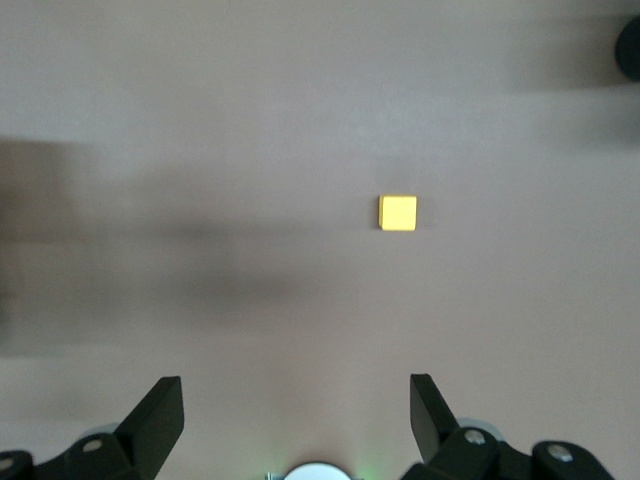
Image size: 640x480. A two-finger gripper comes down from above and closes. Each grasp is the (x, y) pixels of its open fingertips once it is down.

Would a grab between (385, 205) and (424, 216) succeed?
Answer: No

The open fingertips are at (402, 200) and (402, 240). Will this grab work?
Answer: No

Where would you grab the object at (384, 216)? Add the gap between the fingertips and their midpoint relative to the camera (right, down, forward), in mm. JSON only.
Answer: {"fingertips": [[373, 211], [417, 211]], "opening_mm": 70, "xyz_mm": [114, -47, 609]}

